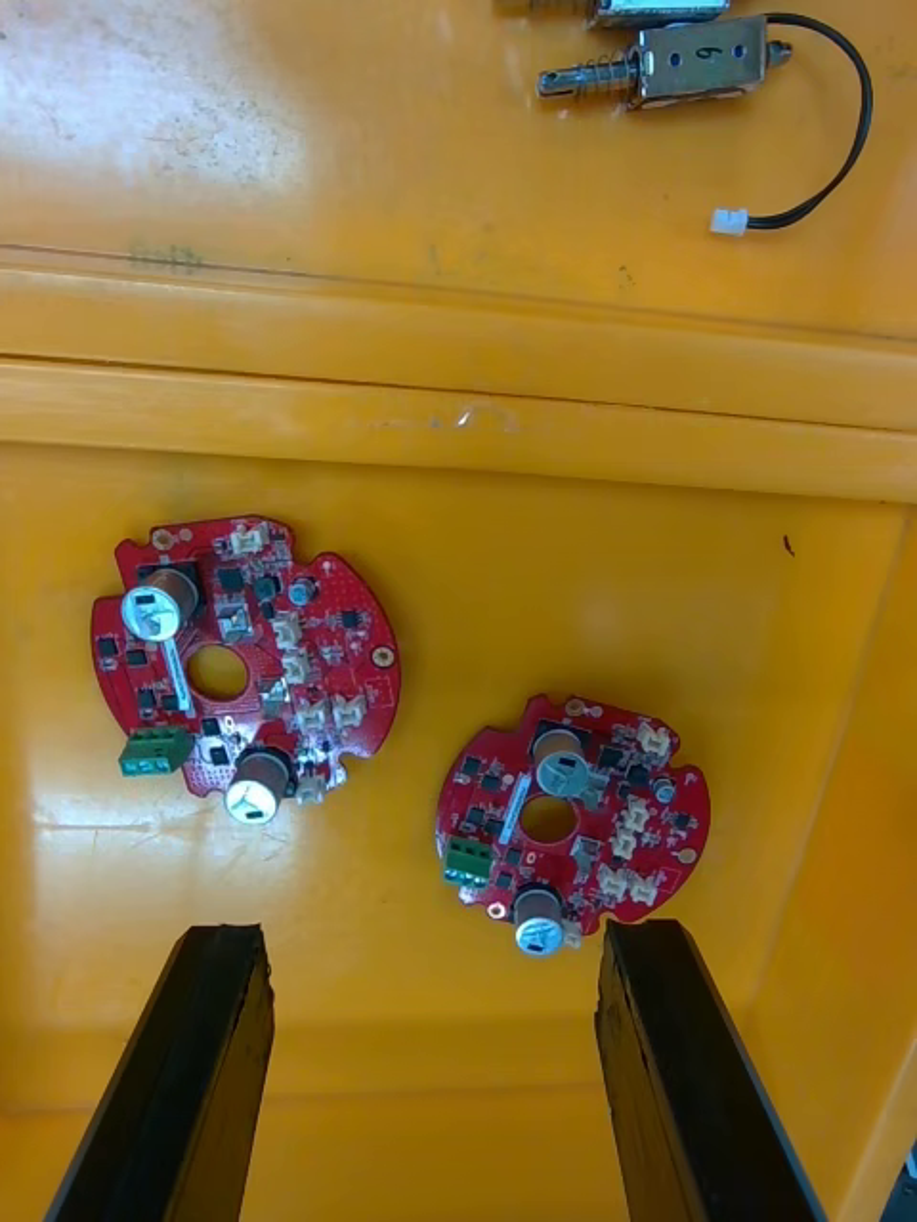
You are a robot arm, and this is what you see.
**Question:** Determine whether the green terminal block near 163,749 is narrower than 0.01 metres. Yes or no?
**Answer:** no

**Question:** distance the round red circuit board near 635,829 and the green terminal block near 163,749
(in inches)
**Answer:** I get 6.0 inches.

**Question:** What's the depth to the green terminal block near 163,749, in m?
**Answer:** Somewhere near 0.220 metres.

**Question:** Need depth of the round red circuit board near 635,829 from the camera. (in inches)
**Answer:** Depth: 9.8 inches.

